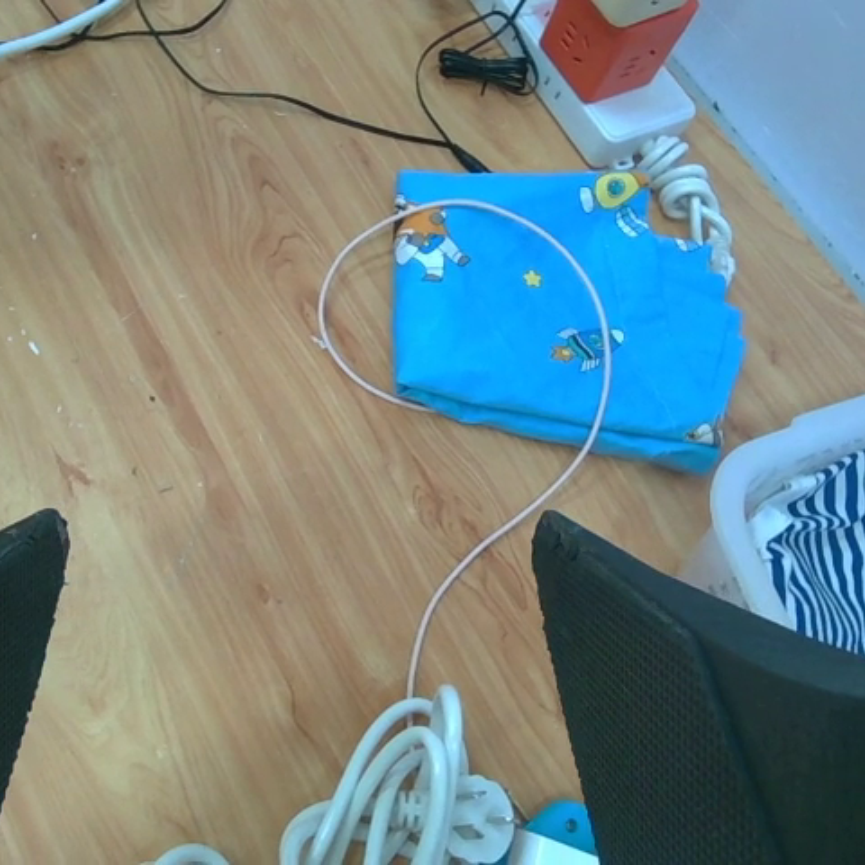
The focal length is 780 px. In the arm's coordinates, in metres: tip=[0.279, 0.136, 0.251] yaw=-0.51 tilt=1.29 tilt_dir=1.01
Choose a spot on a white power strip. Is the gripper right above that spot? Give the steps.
White power strip: pixel (608, 125)
Where the gripper would land: (214, 673)
Gap right in the image ≈ 0.226 m
Gap up in the image ≈ 0.338 m
Image right, in the arm's axes = (cos(yaw), sin(yaw)) = (cos(-0.51), sin(-0.51)) = (0.873, -0.488)
Image up, in the arm's axes = (-sin(yaw), cos(yaw)) = (0.488, 0.873)
Move = gap right · image right + gap up · image up = 0.226 · (0.873, -0.488) + 0.338 · (0.488, 0.873) = (0.362, 0.185) m
Target = tip + move = (0.279, 0.136) + (0.362, 0.185) = (0.641, 0.321) m
Length of the move = √(0.362² + 0.185²) = 0.407 m
Lined up (within 0.02 m)? 0.407 ≥ 0.02, so no
